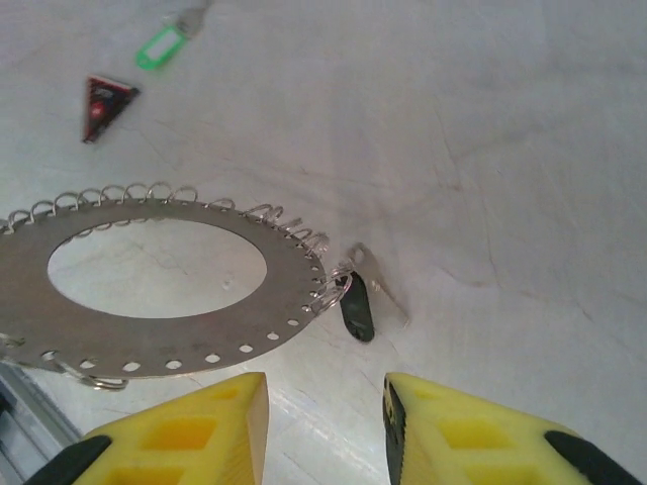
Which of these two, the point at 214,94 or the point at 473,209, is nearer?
the point at 473,209

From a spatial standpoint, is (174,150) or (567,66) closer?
(567,66)

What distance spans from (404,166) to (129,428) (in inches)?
8.01

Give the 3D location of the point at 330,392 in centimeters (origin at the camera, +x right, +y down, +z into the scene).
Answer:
(0.7, 8.7, 23.2)

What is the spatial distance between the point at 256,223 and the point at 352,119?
0.091m

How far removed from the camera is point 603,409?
18.0 centimetres

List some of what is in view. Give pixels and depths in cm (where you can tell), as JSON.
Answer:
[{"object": "triangular tag", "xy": [106, 101], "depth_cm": 34.4}, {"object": "keyring", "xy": [152, 337]}]

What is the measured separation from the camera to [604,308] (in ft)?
0.609

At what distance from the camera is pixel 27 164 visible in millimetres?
390

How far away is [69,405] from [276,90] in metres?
0.295

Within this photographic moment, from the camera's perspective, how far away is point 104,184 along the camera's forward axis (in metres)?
0.340

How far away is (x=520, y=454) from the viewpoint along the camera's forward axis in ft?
0.194

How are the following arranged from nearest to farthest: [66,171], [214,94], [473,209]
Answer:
1. [473,209]
2. [214,94]
3. [66,171]

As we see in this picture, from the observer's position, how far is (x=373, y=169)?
0.243 m

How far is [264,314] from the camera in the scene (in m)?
0.170

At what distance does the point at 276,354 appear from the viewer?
0.250 m

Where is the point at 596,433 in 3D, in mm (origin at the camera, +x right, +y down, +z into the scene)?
(127, 87, 180)

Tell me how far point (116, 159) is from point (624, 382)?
375 mm
